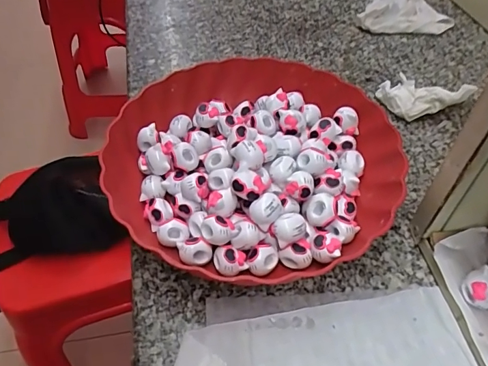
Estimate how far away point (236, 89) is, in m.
0.355
